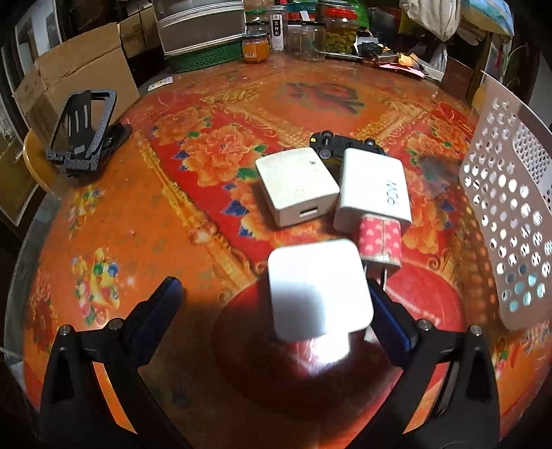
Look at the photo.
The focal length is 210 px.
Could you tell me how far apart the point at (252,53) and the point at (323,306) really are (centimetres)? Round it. 51
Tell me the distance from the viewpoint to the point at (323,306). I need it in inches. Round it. 3
